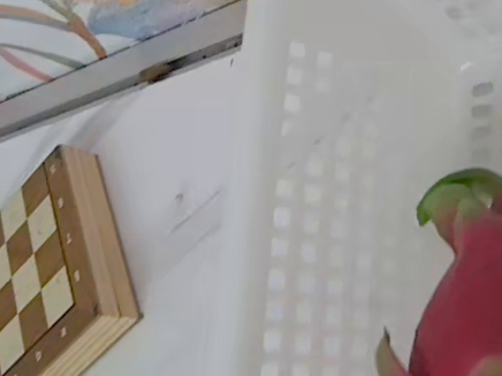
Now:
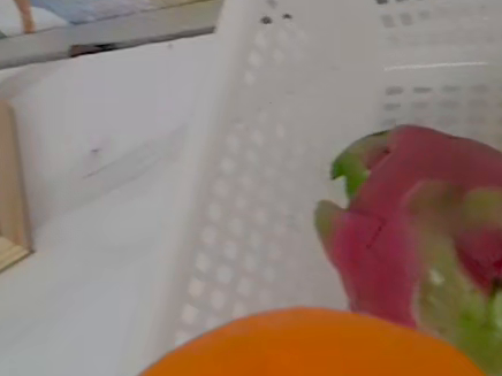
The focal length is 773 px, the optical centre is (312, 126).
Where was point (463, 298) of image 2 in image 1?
out of view
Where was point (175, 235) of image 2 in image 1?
out of view
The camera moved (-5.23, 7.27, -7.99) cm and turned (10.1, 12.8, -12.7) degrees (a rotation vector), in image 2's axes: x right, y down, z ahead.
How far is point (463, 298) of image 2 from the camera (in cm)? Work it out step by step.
Same point in image 1: out of view, so can't triangulate
Estimated depth ≈ 23.9 cm
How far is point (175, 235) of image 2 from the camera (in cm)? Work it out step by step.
Same point in image 1: out of view, so can't triangulate
Estimated depth ≈ 31.5 cm
